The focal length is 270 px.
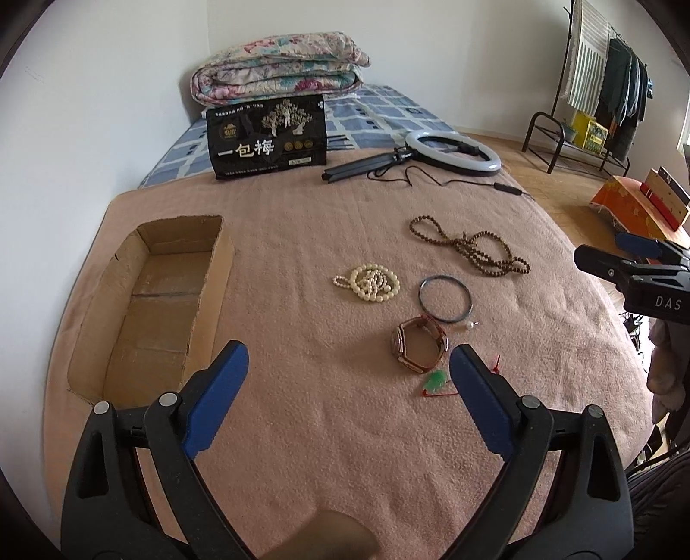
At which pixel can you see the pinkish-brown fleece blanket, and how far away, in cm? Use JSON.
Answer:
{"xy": [302, 241], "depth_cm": 36.6}

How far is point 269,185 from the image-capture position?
0.466m

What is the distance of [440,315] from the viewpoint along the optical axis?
29.0cm

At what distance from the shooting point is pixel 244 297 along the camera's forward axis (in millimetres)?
304

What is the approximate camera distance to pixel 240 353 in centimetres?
10.4

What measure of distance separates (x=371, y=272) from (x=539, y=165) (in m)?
1.876

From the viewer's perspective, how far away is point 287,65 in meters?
0.805

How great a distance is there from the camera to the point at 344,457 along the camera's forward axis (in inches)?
7.64

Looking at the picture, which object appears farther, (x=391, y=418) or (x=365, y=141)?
(x=365, y=141)

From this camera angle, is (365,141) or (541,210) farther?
(365,141)

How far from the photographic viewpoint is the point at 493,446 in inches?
2.50

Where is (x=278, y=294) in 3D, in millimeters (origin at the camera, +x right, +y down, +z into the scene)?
(-79, 27, 308)

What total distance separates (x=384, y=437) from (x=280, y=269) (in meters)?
0.232

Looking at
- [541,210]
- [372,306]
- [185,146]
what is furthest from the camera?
[185,146]

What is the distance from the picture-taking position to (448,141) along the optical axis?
0.650 meters

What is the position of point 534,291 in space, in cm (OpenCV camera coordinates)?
(27.0, 2.9, 31.1)

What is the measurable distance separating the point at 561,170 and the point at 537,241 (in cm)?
182.6

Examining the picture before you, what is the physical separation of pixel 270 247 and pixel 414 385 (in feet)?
0.839

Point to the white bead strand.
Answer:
(368, 281)
